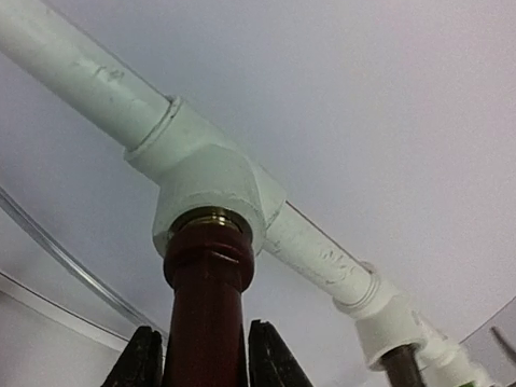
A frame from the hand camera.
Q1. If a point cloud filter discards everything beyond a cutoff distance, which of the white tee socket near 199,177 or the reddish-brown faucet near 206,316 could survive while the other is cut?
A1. the reddish-brown faucet

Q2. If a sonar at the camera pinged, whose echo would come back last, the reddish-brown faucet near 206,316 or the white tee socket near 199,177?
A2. the white tee socket

